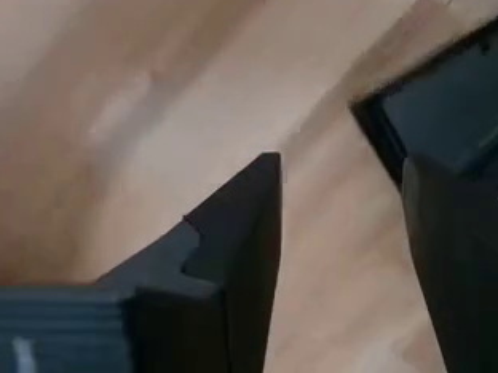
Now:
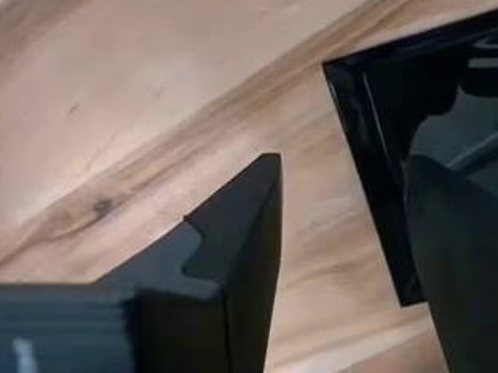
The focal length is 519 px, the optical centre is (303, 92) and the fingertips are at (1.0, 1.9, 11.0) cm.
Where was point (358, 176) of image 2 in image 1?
[391, 179]
